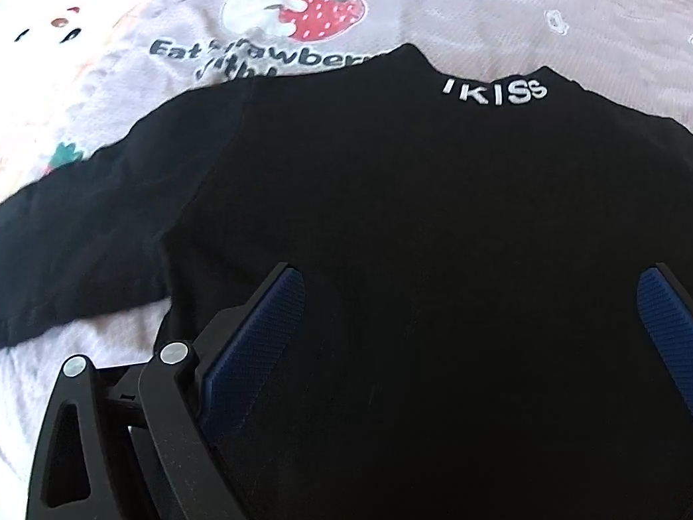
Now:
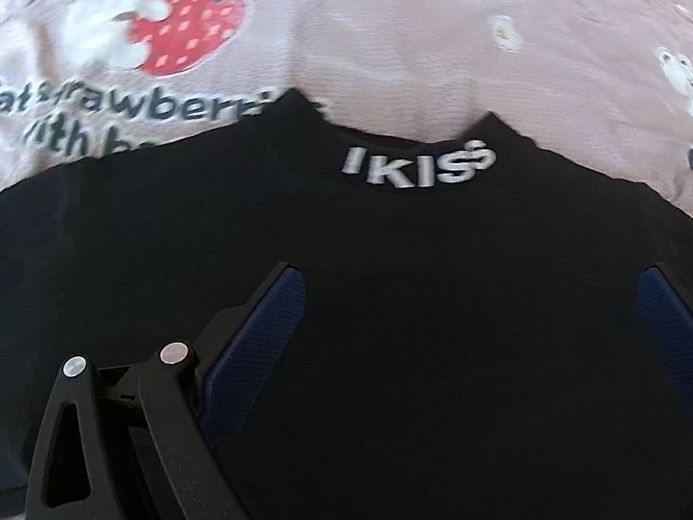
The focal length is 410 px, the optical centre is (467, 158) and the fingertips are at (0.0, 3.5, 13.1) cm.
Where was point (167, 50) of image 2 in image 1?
[309, 28]
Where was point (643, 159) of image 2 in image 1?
[673, 107]
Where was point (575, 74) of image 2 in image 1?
[615, 50]
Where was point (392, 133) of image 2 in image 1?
[475, 78]
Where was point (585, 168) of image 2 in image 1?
[621, 105]
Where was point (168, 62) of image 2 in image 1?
[310, 34]
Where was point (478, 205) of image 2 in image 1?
[535, 117]
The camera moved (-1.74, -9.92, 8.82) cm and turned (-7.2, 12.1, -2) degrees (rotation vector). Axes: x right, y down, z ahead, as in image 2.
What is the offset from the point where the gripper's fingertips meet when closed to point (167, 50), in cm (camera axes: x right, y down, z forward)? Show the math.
In image 1: (309, 28)
Lens distortion: significant, but it mostly cancels in the depth
With the camera's turn undone = (309, 28) rotated by (7.2, -12.1, 2) degrees = (193, -59)
Parallax in y = -59 - 50 = -109 px
Pixels from centre = -59 - 158 = -217 px
Depth = (focal length * move down - pixels from centre * move ahead) / parallax = (410 * (-9.92) - (-217) * 8.82) / (-109) = (-4067.2 - (-1913.94)) / (-109) = -2153.26 / (-109) = 19.8 cm
Right of the camera ~ -18.7 cm
Down from the camera ~ -6.7 cm
From the fingertips = (right, down, depth) - fingertips = (-18.7, -6.7, 19.8) - (0.0, 3.5, 13.1) = (-18.7, -10.2, 6.7) cm
Would closing now pinch that exact spot? no
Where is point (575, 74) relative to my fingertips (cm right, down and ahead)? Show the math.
In image 1: (615, 50)
Lens distortion: too large to triangulate
Estimated depth ~ 35.2 cm
Right of the camera ~ 9.6 cm
Down from the camera ~ -7.5 cm
From the fingertips = (right, down, depth) - fingertips = (9.6, -7.5, 35.2) - (0.0, 3.5, 13.1) = (9.6, -11.0, 22.1) cm
Would closing now pinch that exact spot? no
